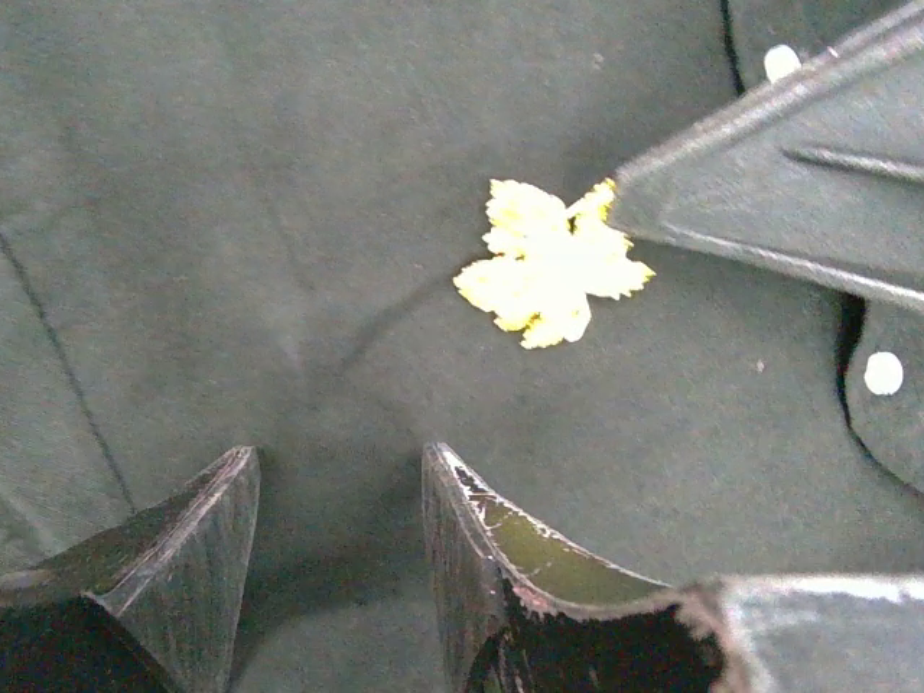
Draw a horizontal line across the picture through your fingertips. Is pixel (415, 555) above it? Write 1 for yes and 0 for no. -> 0.
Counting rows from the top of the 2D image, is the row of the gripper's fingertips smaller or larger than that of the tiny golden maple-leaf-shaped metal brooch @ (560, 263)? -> The row number is larger for the gripper's fingertips.
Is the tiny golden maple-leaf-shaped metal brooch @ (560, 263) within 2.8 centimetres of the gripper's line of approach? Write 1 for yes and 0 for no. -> 0
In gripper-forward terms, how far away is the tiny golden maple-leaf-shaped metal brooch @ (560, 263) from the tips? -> 3.5 centimetres in the pointing direction.
